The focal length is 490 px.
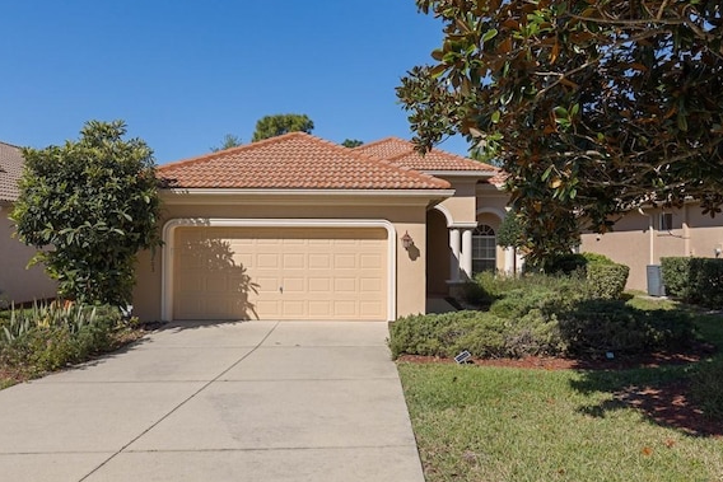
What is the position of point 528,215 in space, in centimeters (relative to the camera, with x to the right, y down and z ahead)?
(206, -31, 602)

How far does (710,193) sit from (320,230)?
810 cm

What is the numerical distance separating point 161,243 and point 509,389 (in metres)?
8.60

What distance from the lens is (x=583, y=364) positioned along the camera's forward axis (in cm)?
780

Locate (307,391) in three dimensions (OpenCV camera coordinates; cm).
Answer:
(-71, 198, 656)

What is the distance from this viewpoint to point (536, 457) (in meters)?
4.30

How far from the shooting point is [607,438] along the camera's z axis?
470cm

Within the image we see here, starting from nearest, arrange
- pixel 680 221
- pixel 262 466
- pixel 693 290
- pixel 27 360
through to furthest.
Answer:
pixel 262 466 → pixel 27 360 → pixel 693 290 → pixel 680 221

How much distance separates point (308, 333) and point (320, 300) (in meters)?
1.58

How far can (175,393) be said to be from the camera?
6.57 metres

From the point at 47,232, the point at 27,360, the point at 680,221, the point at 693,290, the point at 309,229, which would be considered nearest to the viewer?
the point at 27,360

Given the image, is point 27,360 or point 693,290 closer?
point 27,360

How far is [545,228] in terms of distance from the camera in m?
6.00

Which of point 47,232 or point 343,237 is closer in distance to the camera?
point 47,232

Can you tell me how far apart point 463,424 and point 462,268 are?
40.1 feet

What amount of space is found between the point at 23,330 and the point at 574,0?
30.8 feet

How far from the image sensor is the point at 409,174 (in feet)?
40.6

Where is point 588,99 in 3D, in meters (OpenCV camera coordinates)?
(2.58, -1.60, 5.50)

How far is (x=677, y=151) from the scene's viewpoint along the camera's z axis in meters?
4.63

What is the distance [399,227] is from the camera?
1189 centimetres

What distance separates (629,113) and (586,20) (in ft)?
4.86

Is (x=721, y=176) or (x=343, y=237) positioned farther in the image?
(x=343, y=237)

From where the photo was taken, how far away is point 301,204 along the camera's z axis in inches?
468
